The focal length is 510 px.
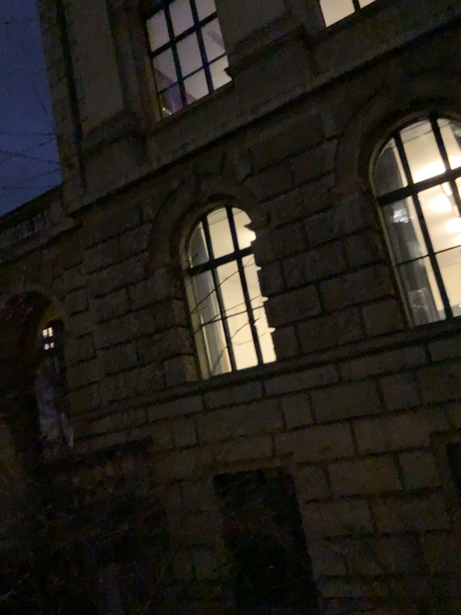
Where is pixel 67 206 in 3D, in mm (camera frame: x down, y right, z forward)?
(-232, -399, 1264)

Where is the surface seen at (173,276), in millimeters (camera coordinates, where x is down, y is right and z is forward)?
(-54, -124, 1125)

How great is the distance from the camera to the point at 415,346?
727 mm

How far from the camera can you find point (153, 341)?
1230 millimetres

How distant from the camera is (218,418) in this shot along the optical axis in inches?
65.4

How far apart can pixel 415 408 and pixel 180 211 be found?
0.57m

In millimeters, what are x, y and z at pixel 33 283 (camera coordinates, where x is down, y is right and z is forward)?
(-48, -542, 1425)

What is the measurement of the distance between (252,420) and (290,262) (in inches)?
22.1

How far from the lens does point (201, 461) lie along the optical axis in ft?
5.02

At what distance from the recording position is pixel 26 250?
1268 millimetres

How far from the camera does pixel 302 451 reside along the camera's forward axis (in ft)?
4.43

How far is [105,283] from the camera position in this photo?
1.35m

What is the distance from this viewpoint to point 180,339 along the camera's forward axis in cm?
121

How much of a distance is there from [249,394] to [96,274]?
1.65 ft

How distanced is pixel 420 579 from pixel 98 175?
5.22 feet

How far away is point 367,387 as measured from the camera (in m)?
0.93

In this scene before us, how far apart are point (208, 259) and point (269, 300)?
0.54 ft
